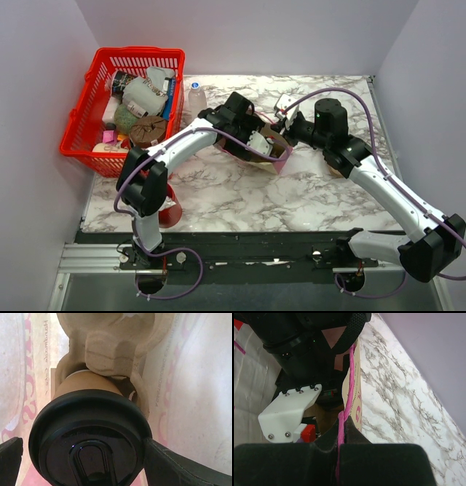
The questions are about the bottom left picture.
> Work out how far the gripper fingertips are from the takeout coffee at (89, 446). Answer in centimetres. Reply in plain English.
I estimate 1.7 cm.
